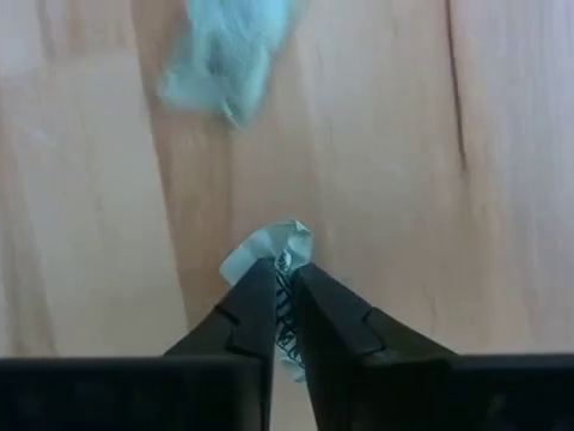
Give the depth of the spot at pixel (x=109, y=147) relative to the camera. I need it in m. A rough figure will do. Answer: About 0.11 m.
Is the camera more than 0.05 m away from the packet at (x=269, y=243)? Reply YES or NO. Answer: YES
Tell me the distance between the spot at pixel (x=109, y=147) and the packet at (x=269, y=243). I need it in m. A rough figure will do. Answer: ~0.05 m
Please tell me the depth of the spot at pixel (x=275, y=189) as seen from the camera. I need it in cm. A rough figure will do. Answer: It's 11 cm away.
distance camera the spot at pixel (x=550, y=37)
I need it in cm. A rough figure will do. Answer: 10 cm.
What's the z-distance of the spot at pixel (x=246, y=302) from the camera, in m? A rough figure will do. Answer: It's roughly 0.08 m from the lens.
